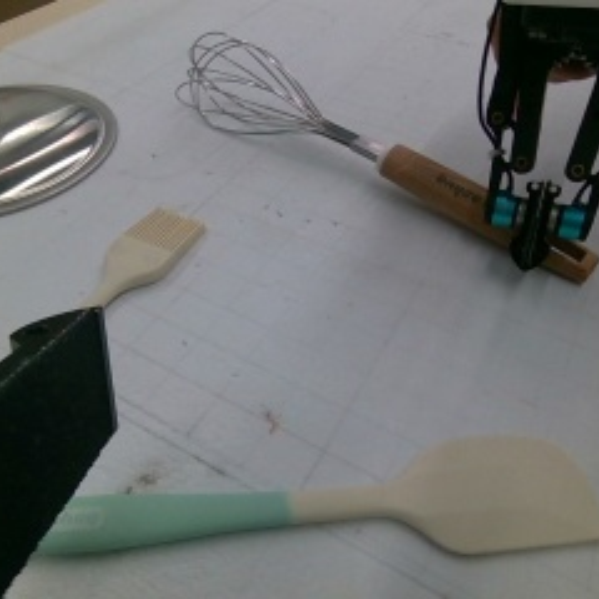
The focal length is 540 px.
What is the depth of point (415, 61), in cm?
42.3
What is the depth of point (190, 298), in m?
0.250
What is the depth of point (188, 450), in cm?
19.9
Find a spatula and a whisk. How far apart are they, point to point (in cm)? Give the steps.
Spatula: pixel (490, 492), depth ≈ 18.9 cm
Whisk: pixel (240, 91), depth ≈ 38.3 cm
Offset in the image plane ≈ 24.4 cm
Depth offset = 38.3 - 18.9 = 19.4 cm
Total distance = √(offset in the image plane² + depth offset²) = √(24.4² + 19.4²) = 31.2 cm
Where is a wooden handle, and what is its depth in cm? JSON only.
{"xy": [448, 193], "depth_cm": 27.9}
